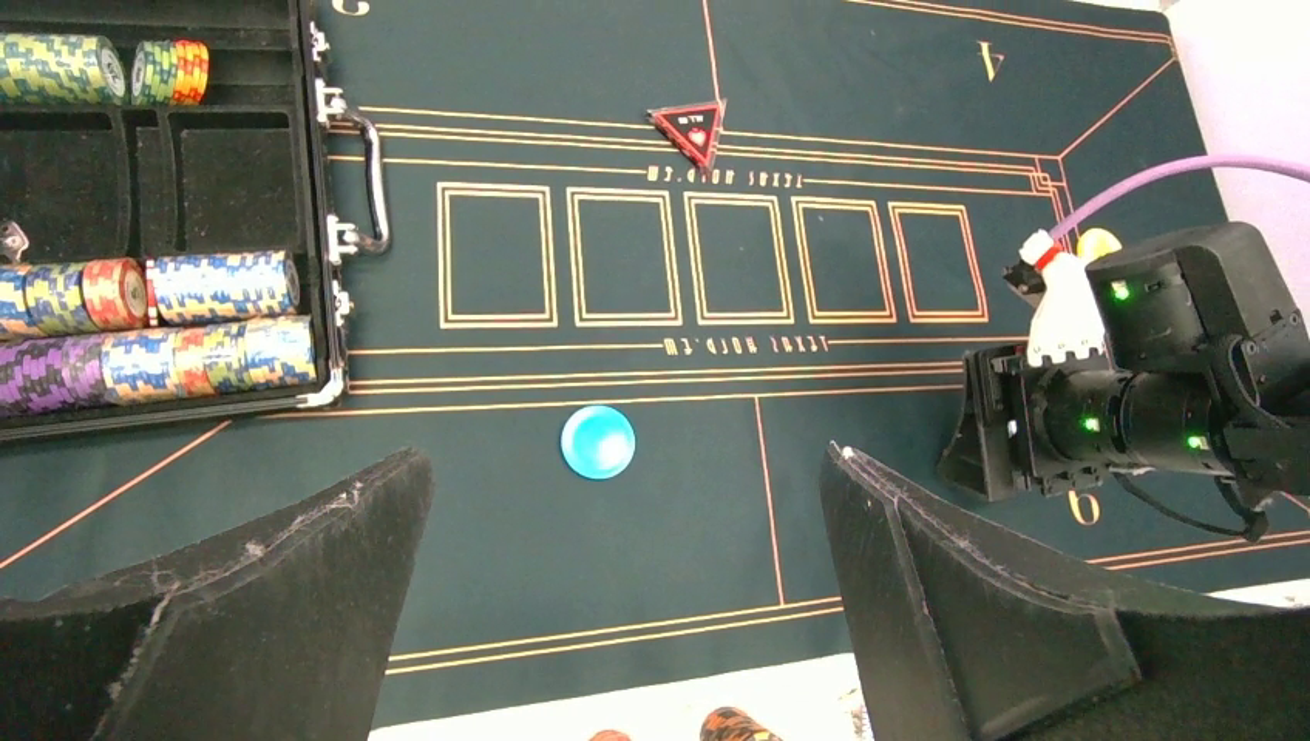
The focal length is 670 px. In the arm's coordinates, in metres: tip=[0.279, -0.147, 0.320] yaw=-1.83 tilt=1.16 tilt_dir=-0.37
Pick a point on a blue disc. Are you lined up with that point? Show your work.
Blue disc: at (598, 439)
Spot straight below the gripper: (525, 532)
Error right in the picture ≈ 0.045 m
Error up in the picture ≈ 0.063 m
Picture right, in the arm's axes = (cos(yaw), sin(yaw)) = (cos(-1.83), sin(-1.83)) = (-0.256, -0.967)
Picture up, in the arm's axes = (-sin(yaw), cos(yaw)) = (0.967, -0.256)
Move = error right × picture right + error up × picture up = 0.045 × (-0.256, -0.967) + 0.063 × (0.967, -0.256) = (0.049, -0.060) m
New position = tip + move = (0.279, -0.147) + (0.049, -0.060) = (0.328, -0.207) m
Distance to move = √(0.049² + (-0.060)²) = 0.077 m
Lined up (within 0.02 m)? 0.077 ≥ 0.02, so no
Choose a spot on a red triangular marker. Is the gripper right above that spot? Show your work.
Red triangular marker: at (689, 124)
Spot straight below the gripper: (525, 532)
Error right in the picture ≈ 0.111 m
Error up in the picture ≈ 0.317 m
Picture right, in the arm's axes = (cos(yaw), sin(yaw)) = (cos(-1.83), sin(-1.83)) = (-0.256, -0.967)
Picture up, in the arm's axes = (-sin(yaw), cos(yaw)) = (0.967, -0.256)
Move = error right × picture right + error up × picture up = 0.111 × (-0.256, -0.967) + 0.317 × (0.967, -0.256) = (0.278, -0.188) m
New position = tip + move = (0.279, -0.147) + (0.278, -0.188) = (0.557, -0.335) m
Distance to move = √(0.278² + (-0.188)²) = 0.336 m
Lined up (within 0.02 m)? 0.336 ≥ 0.02, so no
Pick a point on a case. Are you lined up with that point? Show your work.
Case: at (133, 181)
Spot straight below the gripper: (525, 532)
Error right in the picture ≈ -0.250 m
Error up in the picture ≈ 0.206 m
Picture right, in the arm's axes = (cos(yaw), sin(yaw)) = (cos(-1.83), sin(-1.83)) = (-0.256, -0.967)
Picture up, in the arm's axes = (-sin(yaw), cos(yaw)) = (0.967, -0.256)
Move = error right × picture right + error up × picture up = -0.250 × (-0.256, -0.967) + 0.206 × (0.967, -0.256) = (0.263, 0.189) m
New position = tip + move = (0.279, -0.147) + (0.263, 0.189) = (0.542, 0.042) m
Distance to move = √(0.263² + 0.189²) = 0.324 m
Lined up (within 0.02 m)? 0.324 ≥ 0.02, so no
